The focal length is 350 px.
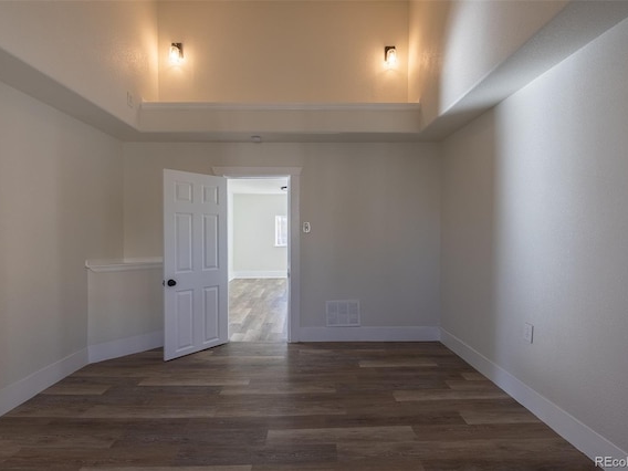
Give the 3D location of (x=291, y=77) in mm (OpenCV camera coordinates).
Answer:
(-279, -1939, 4253)

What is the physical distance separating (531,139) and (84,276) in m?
4.18

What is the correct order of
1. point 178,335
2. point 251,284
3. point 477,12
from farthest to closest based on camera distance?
1. point 251,284
2. point 178,335
3. point 477,12

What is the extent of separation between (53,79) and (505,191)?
363cm

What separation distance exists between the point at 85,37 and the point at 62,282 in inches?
84.1

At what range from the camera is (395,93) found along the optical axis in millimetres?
4277

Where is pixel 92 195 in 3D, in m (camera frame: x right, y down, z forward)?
(-2.30, -0.42, 3.58)

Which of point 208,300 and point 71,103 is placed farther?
point 208,300

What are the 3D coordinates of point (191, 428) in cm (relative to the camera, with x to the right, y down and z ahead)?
(-86, 135, 242)

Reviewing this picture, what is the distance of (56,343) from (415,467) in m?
3.13

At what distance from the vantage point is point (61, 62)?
2578 millimetres

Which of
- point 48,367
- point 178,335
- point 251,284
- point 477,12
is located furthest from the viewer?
point 251,284

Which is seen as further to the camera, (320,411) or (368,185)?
(368,185)

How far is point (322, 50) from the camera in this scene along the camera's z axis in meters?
4.25

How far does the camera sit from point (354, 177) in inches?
168

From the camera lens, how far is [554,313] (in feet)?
7.82

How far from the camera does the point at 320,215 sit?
429 centimetres

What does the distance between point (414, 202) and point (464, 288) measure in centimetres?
120

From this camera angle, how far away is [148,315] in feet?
13.1

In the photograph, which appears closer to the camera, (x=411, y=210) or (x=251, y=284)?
(x=411, y=210)

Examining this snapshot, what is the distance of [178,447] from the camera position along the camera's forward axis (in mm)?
2210

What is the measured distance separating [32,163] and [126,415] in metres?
2.15

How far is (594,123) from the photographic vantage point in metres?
2.05
